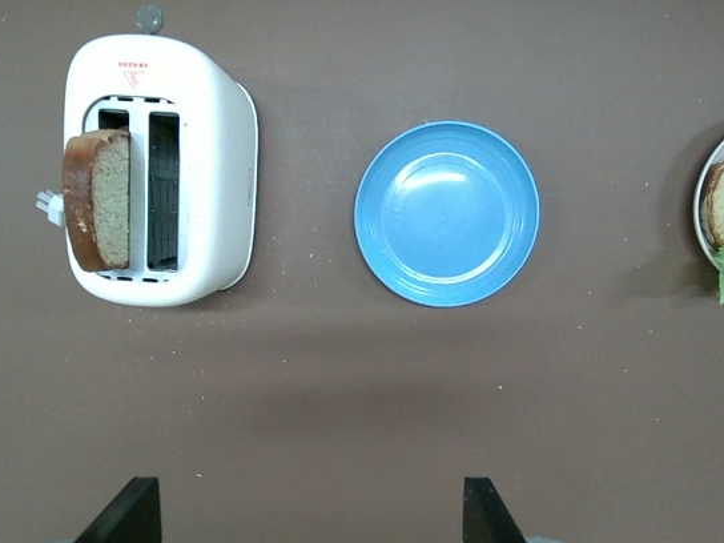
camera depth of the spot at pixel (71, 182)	34.6 centimetres
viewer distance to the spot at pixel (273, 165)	57.8 centimetres
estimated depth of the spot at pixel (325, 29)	56.3 centimetres
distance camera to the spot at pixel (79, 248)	36.2 centimetres
